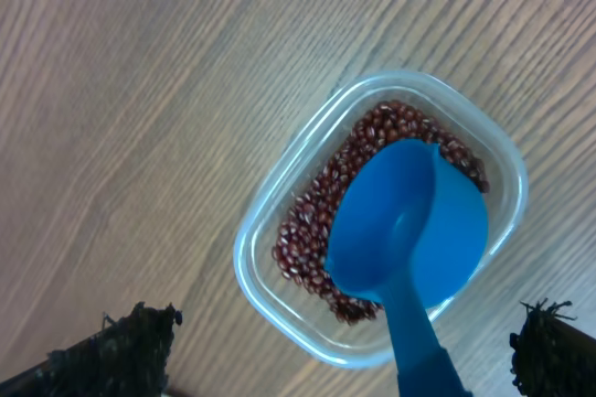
Q1. Find the depth of the bowl near (353,346). Use centimetres. No need to be exact. Tell me briefly.
A1. I'd estimate 20 centimetres.

Q2. What planar move lines the claw up with the bowl near (353,346), no forward motion? Use centimetres. No need to be exact. Tell me briefly.
A2. Approximately 0 centimetres right and 9 centimetres down.

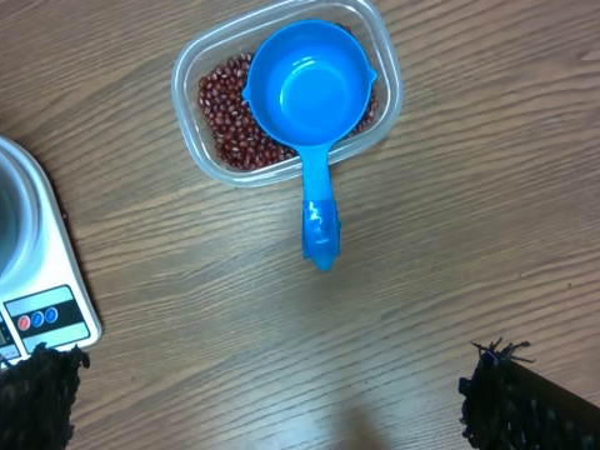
Q3. Find the depth of the scale near (33,310). Use centimetres. No need to be exact. Tell me briefly.
A3. I'd estimate 37 centimetres.

Q4. What planar move lines the claw up with the bowl near (235,38), no forward motion? Use centimetres. No need to be exact. Tell me briefly.
A4. Approximately 3 centimetres left and 7 centimetres up.

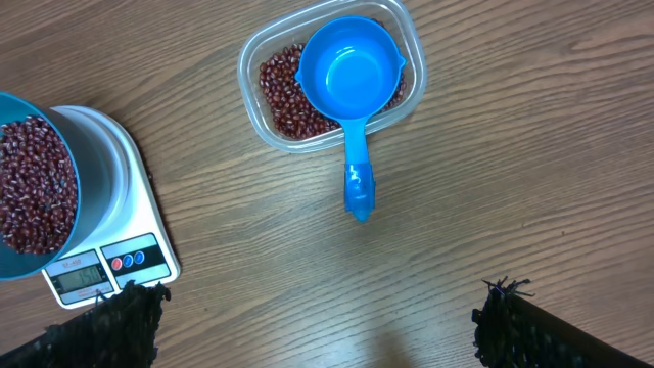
Q5. Find the depth of the display near (83,277). Use centimetres. No need to be exact. Tell me briefly.
A5. I'd estimate 38 centimetres.

Q6. What planar move lines the claw up with the blue scoop near (353,60), no forward motion? Use centimetres. No need to be exact. Tell me briefly.
A6. Approximately 3 centimetres right and 5 centimetres up.

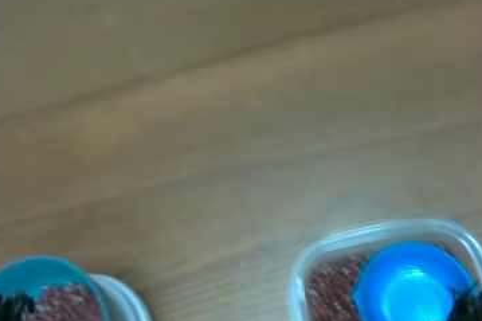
Q7. Find the depth of the blue scoop near (411,276). Use centimetres. No need to be exact. Tell me briefly.
A7. I'd estimate 38 centimetres.

